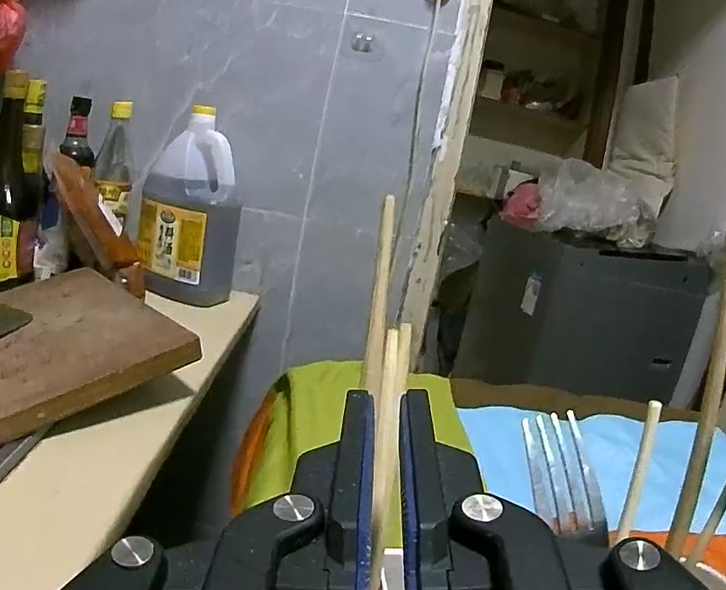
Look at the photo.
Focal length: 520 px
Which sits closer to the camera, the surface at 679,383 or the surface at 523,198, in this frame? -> The surface at 679,383
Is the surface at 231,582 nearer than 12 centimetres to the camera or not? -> Yep
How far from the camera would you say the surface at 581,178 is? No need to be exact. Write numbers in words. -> One hundred twenty-eight centimetres
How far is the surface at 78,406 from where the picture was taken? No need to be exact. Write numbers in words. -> Thirty-three centimetres
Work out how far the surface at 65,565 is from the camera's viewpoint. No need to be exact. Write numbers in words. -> Twenty-two centimetres
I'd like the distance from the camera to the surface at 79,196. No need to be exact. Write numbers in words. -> Fifty-two centimetres
